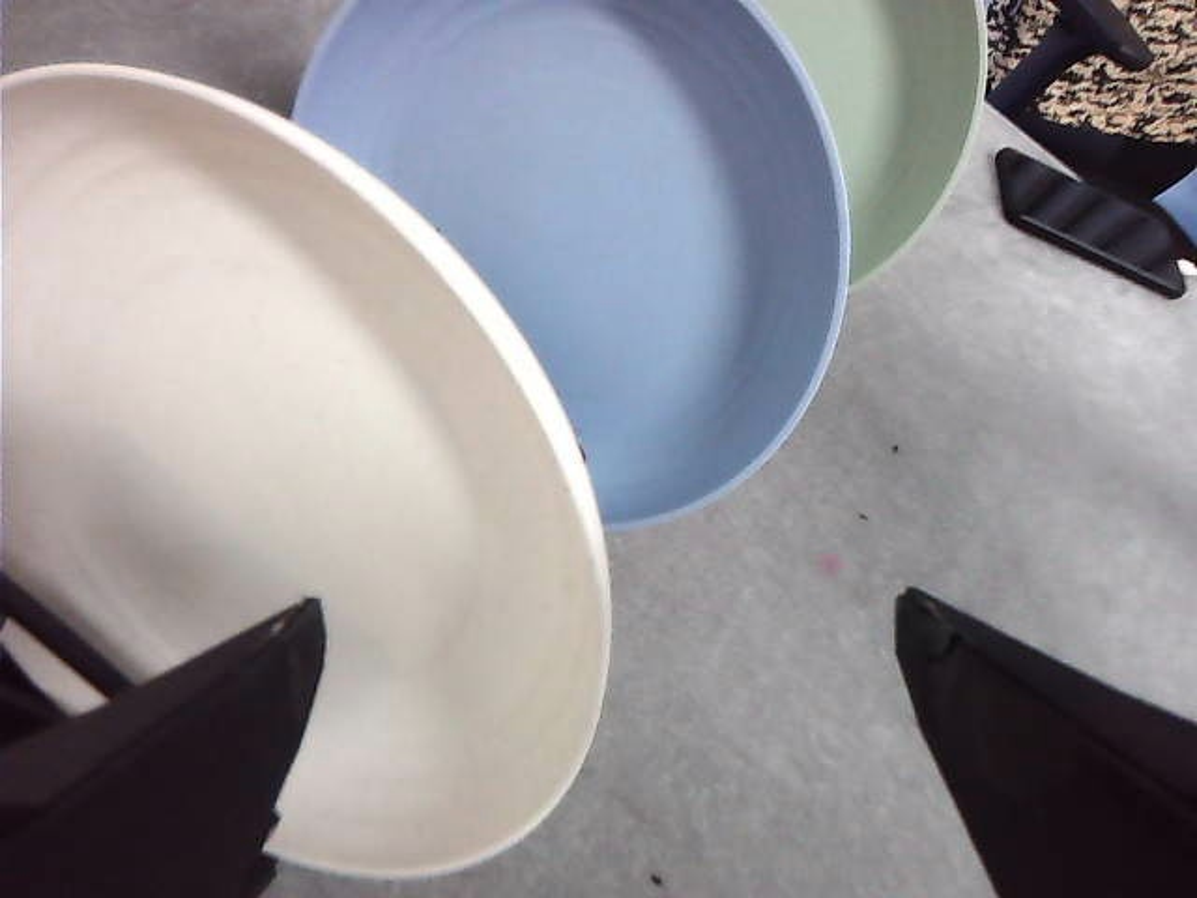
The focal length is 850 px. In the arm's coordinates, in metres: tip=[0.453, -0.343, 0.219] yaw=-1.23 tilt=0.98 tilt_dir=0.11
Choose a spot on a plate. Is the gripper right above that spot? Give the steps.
Plate: at (272, 397)
Where the gripper would land: (421, 855)
Offset right in the picture ≈ -0.064 m
Offset up in the picture ≈ 0.081 m
Picture right, in the arm's axes = (cos(yaw), sin(yaw)) = (cos(-1.23), sin(-1.23)) = (0.334, -0.942)
Picture up, in the arm's axes = (-sin(yaw), cos(yaw)) = (0.942, 0.334)
Move = offset right * picture right + offset up * picture up = -0.064 * (0.334, -0.942) + 0.081 * (0.942, 0.334) = (0.055, 0.087) m
New position = tip + move = (0.453, -0.343) + (0.055, 0.087) = (0.508, -0.256) m
Distance to move = sqrt(0.055^2 + 0.087^2) = 0.103 m
Lined up (within 0.02 m)? 0.103 >= 0.02, so no
